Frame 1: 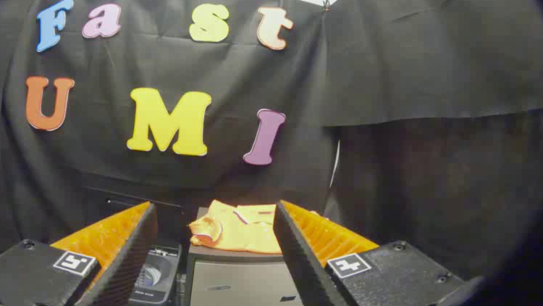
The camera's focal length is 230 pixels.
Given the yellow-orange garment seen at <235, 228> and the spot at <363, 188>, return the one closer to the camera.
In the depth comparison of the yellow-orange garment seen at <235, 228> and the spot at <363, 188>, the closer one is the yellow-orange garment seen at <235, 228>.
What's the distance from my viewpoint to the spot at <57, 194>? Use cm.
The spot at <57, 194> appears at a camera distance of 82cm.
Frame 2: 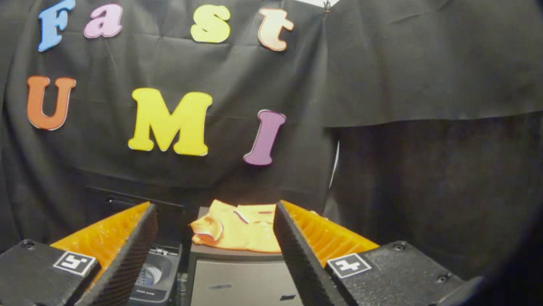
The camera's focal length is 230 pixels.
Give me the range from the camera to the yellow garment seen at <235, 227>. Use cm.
The yellow garment seen at <235, 227> has a depth from the camera of 61cm.
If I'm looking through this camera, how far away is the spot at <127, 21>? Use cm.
Along the camera's viewing axis, the spot at <127, 21> is 82cm out.
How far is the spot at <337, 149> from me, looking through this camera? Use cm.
From where the picture was taken, the spot at <337, 149> is about 121cm away.
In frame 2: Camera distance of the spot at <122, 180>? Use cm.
Along the camera's viewing axis, the spot at <122, 180> is 94cm out.
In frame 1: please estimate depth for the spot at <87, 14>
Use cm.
The range from the camera to the spot at <87, 14> is 73cm.
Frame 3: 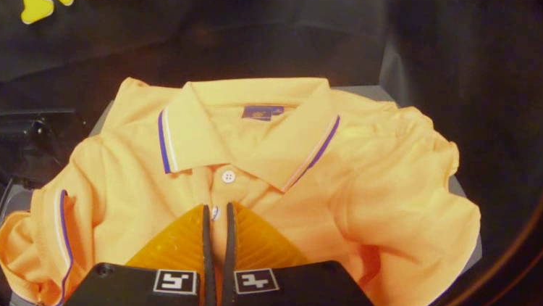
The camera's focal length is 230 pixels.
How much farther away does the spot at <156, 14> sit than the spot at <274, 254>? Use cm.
The offset in depth of the spot at <156, 14> relative to the spot at <274, 254> is 30cm.
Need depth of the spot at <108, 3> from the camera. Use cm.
The picture puts the spot at <108, 3> at a depth of 33cm.
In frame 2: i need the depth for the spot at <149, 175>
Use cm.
The distance between the camera and the spot at <149, 175> comes out to 97cm.
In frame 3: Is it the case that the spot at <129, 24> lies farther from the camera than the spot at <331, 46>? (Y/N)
N
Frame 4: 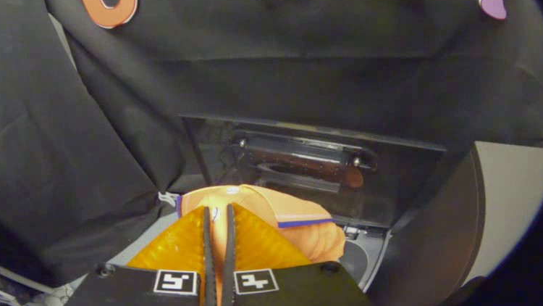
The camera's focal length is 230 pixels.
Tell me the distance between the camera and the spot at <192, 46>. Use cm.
The spot at <192, 46> sits 54cm from the camera.
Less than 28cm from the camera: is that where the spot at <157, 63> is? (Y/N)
N
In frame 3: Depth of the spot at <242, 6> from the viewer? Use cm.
From where the picture was taken, the spot at <242, 6> is about 45cm away.
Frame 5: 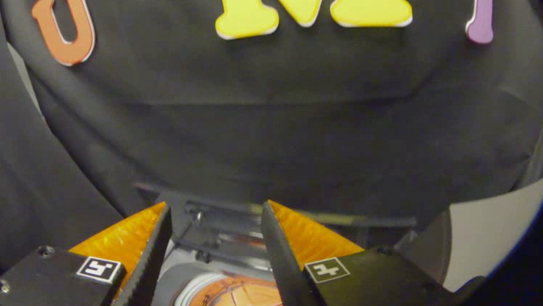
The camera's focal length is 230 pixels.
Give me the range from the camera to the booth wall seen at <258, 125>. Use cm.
In this image, the depth of the booth wall seen at <258, 125> is roughly 54cm.
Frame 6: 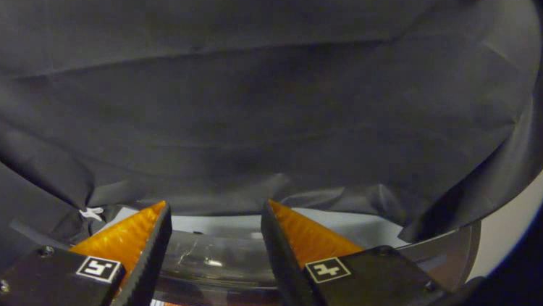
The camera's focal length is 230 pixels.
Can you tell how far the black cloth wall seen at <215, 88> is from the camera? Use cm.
Measured from the camera, the black cloth wall seen at <215, 88> is 36cm away.
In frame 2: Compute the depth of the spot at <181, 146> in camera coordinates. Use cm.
The spot at <181, 146> has a depth from the camera of 99cm.
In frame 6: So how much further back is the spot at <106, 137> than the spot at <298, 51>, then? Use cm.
Subtracting the depth of the spot at <298, 51> from that of the spot at <106, 137> gives 17cm.
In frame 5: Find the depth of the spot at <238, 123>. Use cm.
The z-distance from the camera to the spot at <238, 123> is 55cm.
